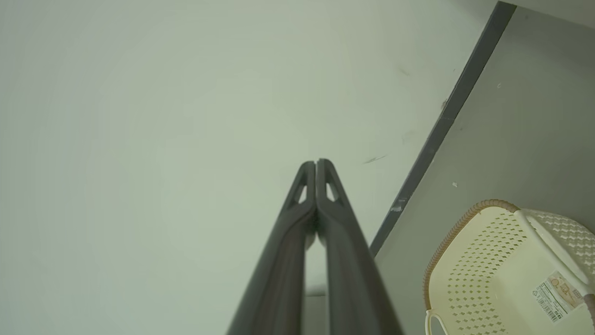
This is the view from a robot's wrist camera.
### In this picture, how far from the camera is the surface at (587,80), in inches? Roughly is fine. Reply in plain English.
The estimated depth of the surface at (587,80) from the camera is 14 inches.

### Work out how far the surface at (398,253) is from the camera's viewpoint. Use inches. Roughly is fine. Reply in plain English.
The surface at (398,253) has a depth from the camera of 31 inches.

### Depth reading at the surface at (179,175), in inches? Roughly is fine. Reply in plain English.
The depth of the surface at (179,175) is 24 inches.

### Which is the more distant of the surface at (111,38) and the surface at (199,281)? Reply in plain English.
Given the surface at (111,38) and the surface at (199,281), the farther one from the lens is the surface at (199,281).

